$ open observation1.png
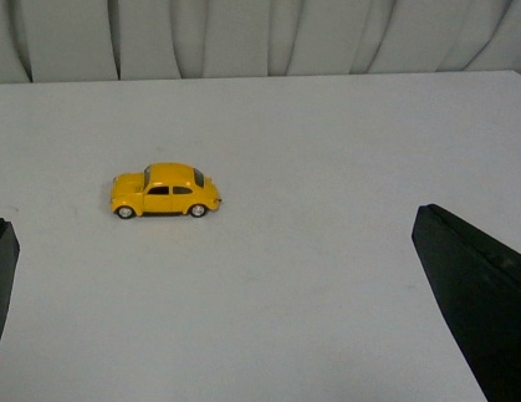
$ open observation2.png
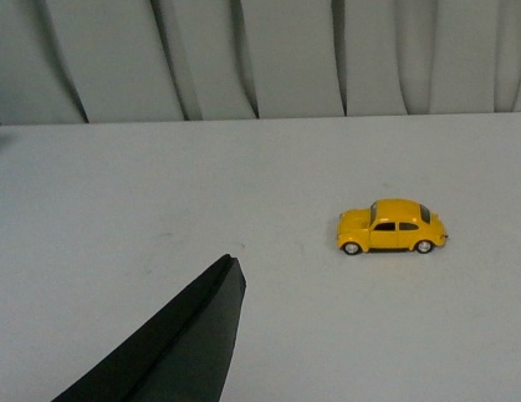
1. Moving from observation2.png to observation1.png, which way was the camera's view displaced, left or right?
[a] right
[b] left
a
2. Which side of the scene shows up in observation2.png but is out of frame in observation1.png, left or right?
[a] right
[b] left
b
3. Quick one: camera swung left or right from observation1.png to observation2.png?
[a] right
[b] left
b
